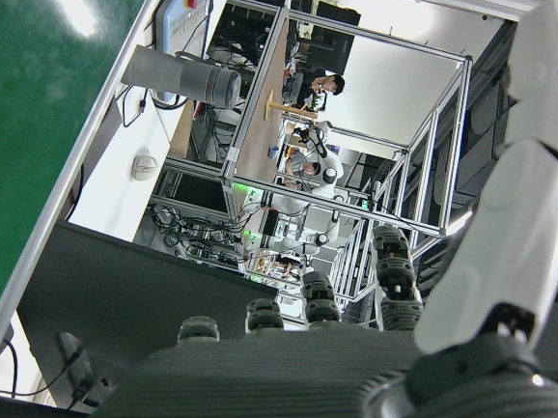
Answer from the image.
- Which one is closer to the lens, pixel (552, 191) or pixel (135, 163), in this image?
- Pretty sure it's pixel (552, 191).
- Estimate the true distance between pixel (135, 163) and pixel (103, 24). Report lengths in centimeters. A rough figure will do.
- Looks like 87 centimetres.
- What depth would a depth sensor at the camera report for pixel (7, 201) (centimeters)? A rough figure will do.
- The depth is 21 centimetres.
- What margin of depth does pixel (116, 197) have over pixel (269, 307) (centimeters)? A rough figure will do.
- Around 81 centimetres deeper.
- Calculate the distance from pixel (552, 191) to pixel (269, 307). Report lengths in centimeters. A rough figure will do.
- My estimate is 16 centimetres.
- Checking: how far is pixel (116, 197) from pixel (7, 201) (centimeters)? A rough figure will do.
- I get 85 centimetres.
